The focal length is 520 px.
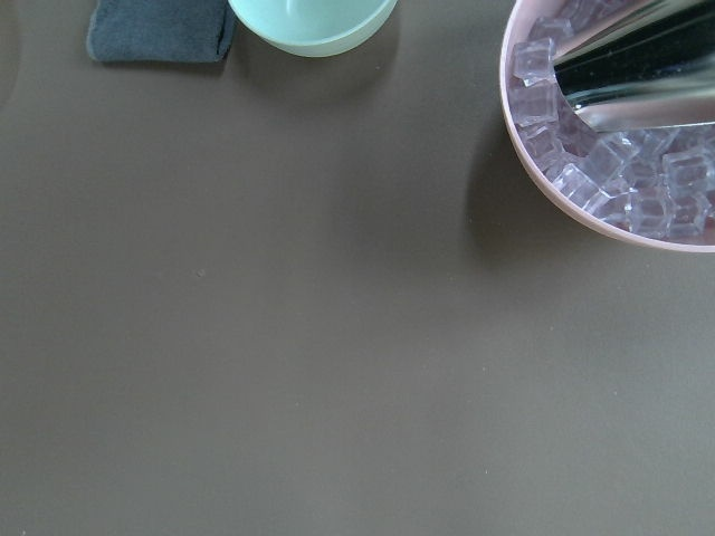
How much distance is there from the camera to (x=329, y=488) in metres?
0.37

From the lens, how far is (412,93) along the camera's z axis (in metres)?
0.39

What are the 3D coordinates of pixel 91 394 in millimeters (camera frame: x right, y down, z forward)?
(-214, 103, 412)

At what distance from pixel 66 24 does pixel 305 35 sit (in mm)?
225

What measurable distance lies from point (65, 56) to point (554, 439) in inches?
19.81

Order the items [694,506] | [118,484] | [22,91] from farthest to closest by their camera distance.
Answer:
[22,91], [118,484], [694,506]

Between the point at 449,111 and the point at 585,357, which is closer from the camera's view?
the point at 585,357

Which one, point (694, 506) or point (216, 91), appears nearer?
point (694, 506)

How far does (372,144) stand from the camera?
393 millimetres

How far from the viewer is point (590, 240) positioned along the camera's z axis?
358 millimetres

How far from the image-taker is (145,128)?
42.9 cm

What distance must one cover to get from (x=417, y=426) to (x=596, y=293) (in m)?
0.15

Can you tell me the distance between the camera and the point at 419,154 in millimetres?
386

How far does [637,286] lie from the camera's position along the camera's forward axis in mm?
350

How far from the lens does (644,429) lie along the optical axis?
33.9 centimetres

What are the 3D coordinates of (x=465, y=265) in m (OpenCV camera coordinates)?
(0.077, -0.001, 0.371)

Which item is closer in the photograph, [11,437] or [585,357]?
[585,357]

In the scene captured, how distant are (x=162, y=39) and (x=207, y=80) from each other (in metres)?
0.05

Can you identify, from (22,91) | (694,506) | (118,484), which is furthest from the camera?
(22,91)

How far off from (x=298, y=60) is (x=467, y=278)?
0.714 feet

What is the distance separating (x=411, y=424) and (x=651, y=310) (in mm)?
180

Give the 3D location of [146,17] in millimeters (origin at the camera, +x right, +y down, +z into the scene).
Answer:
(-179, -210, 434)

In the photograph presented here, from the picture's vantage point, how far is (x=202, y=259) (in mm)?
408
